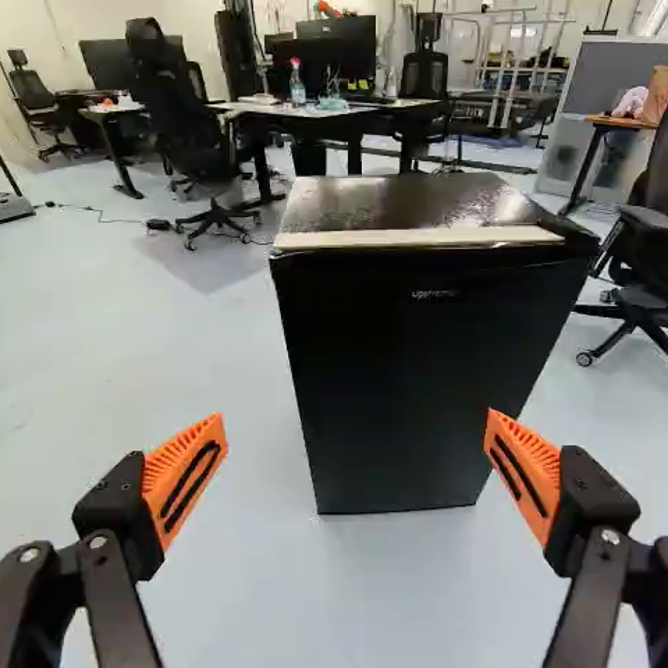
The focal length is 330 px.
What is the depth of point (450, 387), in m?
0.631
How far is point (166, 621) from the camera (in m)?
0.767
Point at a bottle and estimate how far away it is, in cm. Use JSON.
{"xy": [299, 84], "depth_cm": 214.7}
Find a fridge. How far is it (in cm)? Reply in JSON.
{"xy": [405, 369], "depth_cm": 59.2}
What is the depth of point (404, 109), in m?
1.952
